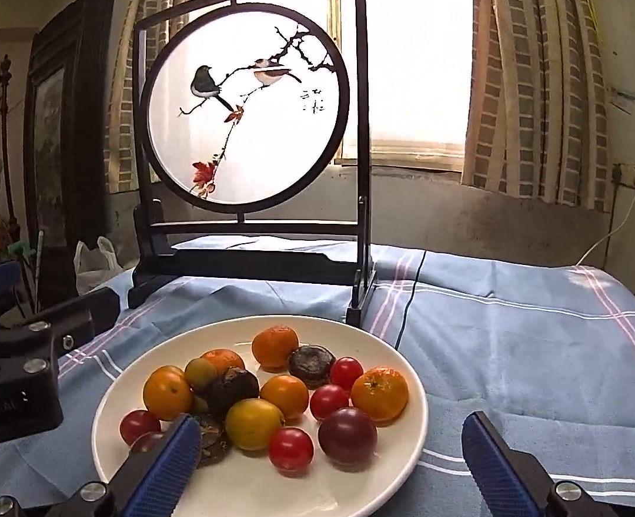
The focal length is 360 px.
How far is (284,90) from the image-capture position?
43.0cm

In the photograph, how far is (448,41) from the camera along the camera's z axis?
0.96m

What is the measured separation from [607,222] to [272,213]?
1117mm

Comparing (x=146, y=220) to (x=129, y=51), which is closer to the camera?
(x=146, y=220)

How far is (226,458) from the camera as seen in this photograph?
0.724ft

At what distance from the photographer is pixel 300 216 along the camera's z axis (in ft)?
4.05

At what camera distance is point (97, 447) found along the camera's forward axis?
191 mm

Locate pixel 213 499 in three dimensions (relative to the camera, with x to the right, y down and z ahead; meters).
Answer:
(-0.069, 0.149, 0.187)

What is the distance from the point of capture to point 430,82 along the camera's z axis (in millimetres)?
1014

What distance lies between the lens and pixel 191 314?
0.44 metres

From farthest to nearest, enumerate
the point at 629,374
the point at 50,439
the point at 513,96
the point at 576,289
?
the point at 513,96 > the point at 576,289 > the point at 629,374 > the point at 50,439

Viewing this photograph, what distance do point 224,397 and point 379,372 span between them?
0.12 meters

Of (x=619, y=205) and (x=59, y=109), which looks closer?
(x=619, y=205)

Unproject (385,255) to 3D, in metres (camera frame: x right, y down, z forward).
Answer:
(0.117, -0.007, 0.614)

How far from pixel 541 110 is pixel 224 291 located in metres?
0.86

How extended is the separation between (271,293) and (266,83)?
292mm

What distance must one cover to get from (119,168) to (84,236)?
1.598 ft

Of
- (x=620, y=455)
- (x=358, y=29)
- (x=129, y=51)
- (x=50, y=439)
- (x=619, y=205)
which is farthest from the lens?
(x=129, y=51)

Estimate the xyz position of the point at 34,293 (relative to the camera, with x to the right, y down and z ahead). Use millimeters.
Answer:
(-1554, 113, 1536)

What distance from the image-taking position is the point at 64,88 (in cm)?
119.5

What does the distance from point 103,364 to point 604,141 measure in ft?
3.66

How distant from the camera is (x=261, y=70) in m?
0.43

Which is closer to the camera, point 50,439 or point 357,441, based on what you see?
point 357,441
